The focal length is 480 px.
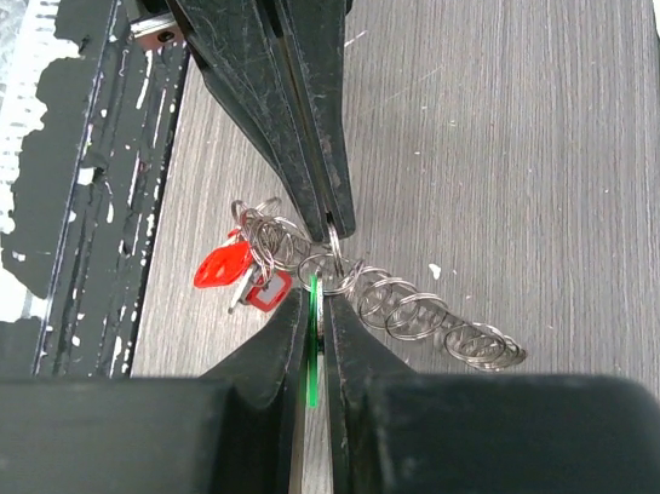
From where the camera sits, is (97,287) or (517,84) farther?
(517,84)

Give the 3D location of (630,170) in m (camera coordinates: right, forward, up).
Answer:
(0.208, 0.329, 0.053)

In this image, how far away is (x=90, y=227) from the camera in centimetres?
32.5

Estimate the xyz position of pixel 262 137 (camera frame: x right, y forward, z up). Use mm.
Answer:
(-23, 163, 38)

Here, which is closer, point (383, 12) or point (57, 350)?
point (57, 350)

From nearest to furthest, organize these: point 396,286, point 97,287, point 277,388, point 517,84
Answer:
1. point 277,388
2. point 396,286
3. point 97,287
4. point 517,84

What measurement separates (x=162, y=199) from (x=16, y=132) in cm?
12.1

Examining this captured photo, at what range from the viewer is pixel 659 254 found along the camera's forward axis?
31.8cm

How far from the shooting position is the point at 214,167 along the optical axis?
332mm

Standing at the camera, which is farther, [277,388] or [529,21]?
[529,21]

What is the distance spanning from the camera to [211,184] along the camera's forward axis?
0.330 meters

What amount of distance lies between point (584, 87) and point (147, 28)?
307 millimetres

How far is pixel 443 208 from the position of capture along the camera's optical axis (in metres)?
0.325

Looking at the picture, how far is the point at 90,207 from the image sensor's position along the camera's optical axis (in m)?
0.327

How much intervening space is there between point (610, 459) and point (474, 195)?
1.018ft

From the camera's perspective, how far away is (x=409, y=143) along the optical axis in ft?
1.096

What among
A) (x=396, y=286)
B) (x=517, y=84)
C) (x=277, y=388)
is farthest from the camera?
(x=517, y=84)

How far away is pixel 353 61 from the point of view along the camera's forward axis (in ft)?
1.135

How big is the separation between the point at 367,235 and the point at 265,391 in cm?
25.6

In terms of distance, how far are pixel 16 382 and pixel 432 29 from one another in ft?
1.221

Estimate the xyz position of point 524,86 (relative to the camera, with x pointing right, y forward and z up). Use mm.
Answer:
(140, 341, 115)

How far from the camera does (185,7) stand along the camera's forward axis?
109 millimetres

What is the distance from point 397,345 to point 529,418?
0.928 ft
